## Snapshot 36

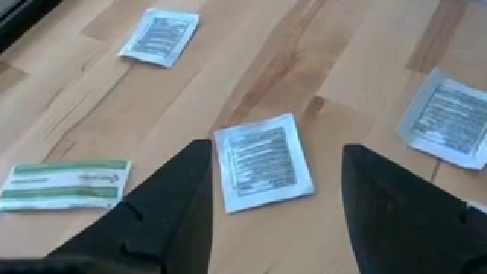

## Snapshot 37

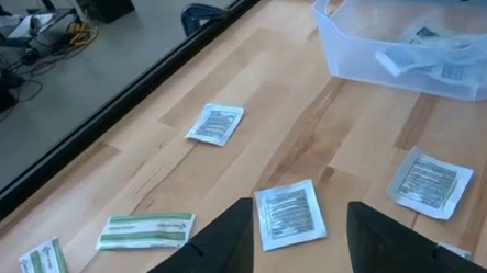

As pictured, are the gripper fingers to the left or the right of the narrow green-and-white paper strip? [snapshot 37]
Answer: right
